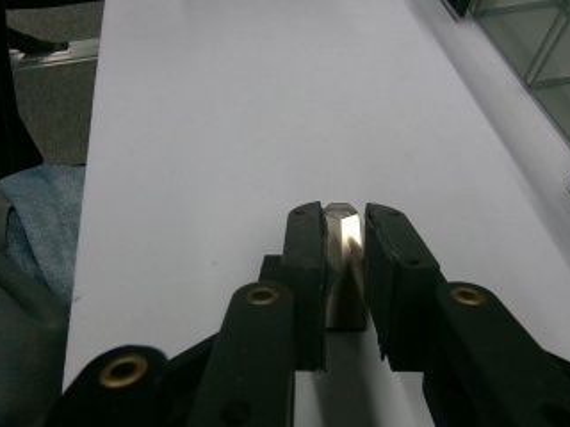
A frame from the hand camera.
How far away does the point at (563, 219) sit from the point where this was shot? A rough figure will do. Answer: about 12 cm
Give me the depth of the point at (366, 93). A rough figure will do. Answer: about 15 cm
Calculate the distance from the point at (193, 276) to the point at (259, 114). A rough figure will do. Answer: about 7 cm
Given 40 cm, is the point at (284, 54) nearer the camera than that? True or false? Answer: true
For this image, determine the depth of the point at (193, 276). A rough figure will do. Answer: about 12 cm
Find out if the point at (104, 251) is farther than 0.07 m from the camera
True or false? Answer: true
